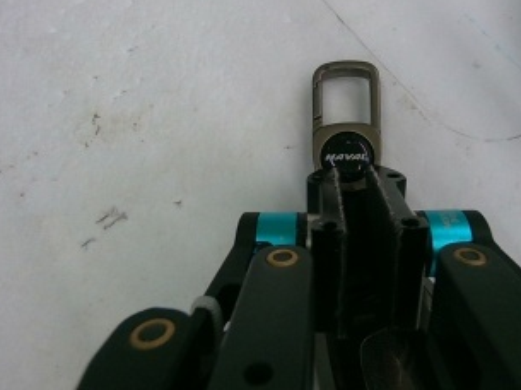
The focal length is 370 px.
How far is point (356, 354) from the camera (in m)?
0.08
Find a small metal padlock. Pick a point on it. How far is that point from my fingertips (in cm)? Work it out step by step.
Where the fingertips would meet: at (343, 212), depth ≈ 11.2 cm
Small metal padlock: at (345, 142), depth ≈ 9.4 cm
Forward = object depth − fingertip depth = 9.4 − 11.2 = -1.8 cm
Right of the fingertips ≈ -0.1 cm
Down from the fingertips ≈ -1.9 cm
Distance = √(forward² + right² + down²) = √((-1.8)² + (-0.1)² + (-1.9)²) = 2.6 cm
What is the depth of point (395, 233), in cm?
7.6
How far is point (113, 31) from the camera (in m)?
0.13
